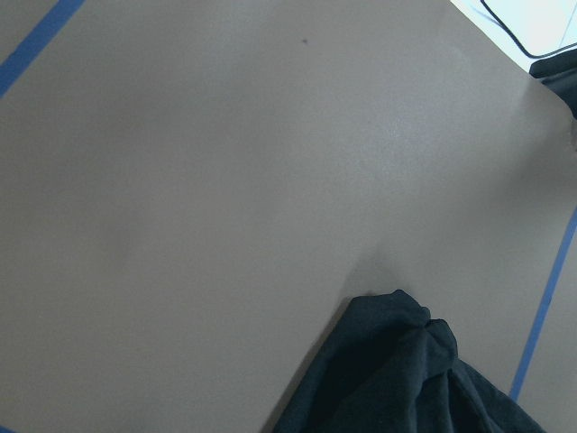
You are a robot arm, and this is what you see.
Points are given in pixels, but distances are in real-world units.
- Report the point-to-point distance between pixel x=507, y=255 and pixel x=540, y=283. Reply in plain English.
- They're about 0.042 meters apart.
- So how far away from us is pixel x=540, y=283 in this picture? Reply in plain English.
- I'd estimate 0.343 meters.
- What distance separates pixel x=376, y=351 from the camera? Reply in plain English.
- Roughly 0.259 meters from the viewpoint.
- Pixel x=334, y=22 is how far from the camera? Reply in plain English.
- Roughly 0.295 meters.
